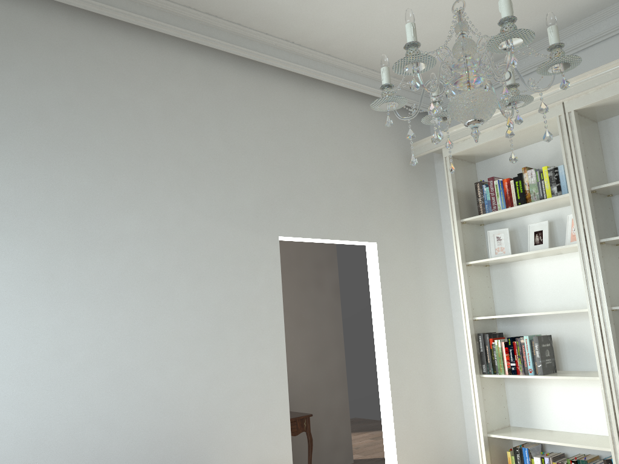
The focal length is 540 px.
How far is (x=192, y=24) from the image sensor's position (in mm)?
3273

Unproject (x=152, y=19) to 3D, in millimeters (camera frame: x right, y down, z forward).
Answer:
(-909, -1227, 3095)

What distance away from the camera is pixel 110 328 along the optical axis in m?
2.75

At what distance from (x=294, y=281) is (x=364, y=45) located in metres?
2.59

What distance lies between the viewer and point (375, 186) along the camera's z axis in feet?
13.7

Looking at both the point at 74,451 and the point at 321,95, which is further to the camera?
the point at 321,95

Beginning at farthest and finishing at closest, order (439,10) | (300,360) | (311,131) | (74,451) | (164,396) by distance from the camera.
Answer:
(300,360) → (311,131) → (439,10) → (164,396) → (74,451)

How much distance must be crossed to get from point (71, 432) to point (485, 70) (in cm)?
238

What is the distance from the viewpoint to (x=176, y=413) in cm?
287

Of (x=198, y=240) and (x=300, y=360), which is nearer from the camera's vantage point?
(x=198, y=240)

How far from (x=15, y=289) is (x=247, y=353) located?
1307mm

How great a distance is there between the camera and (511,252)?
3902 mm

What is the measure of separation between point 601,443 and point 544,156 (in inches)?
76.9

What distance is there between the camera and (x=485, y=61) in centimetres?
158

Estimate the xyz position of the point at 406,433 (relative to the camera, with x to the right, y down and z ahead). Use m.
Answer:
(0.70, 1.46, 3.89)

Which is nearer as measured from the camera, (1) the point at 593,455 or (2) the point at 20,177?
(2) the point at 20,177

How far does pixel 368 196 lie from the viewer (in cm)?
411

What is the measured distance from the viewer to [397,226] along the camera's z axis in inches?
167

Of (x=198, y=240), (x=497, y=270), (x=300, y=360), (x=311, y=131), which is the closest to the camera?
(x=198, y=240)

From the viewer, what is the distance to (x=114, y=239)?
9.34ft

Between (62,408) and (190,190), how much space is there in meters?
1.34

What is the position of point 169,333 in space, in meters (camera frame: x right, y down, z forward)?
(-0.77, 0.55, 2.94)

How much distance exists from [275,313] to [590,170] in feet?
7.21
